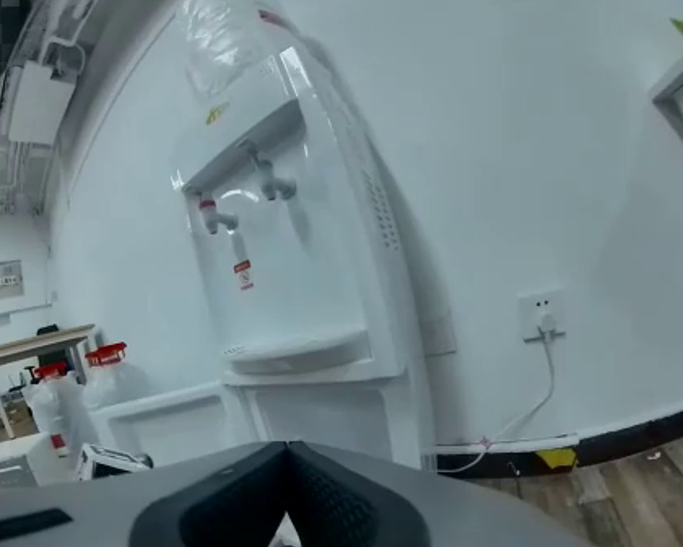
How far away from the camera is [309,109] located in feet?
0.924

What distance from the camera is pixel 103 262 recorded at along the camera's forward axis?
45.15 inches

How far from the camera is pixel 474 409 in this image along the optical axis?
465mm

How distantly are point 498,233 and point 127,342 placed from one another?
1694mm

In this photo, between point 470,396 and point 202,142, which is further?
point 470,396

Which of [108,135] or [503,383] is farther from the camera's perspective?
[108,135]

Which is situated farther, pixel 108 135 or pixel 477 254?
pixel 108 135

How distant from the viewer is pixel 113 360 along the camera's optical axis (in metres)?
0.595

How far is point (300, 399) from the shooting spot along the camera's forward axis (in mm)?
381

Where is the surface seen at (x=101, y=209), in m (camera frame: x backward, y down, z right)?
(-1.148, -0.502, -1.511)

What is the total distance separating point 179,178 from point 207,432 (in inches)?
18.81

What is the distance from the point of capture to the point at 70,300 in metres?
1.663

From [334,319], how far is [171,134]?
3.501ft

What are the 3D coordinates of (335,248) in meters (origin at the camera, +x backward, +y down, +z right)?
(-0.301, -0.031, -0.006)

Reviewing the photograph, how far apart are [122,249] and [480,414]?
5.349ft

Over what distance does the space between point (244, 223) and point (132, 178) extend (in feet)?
3.782

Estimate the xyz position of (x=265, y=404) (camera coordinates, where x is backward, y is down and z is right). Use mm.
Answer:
(-372, 227, -127)

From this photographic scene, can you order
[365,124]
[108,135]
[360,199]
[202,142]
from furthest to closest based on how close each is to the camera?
1. [108,135]
2. [365,124]
3. [202,142]
4. [360,199]

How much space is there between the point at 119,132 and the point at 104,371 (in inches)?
55.06

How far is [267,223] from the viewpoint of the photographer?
34.1 centimetres

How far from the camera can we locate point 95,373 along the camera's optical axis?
1.807ft

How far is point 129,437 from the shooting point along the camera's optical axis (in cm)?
29.7

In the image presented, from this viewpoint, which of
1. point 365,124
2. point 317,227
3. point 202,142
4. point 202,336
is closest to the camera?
point 317,227
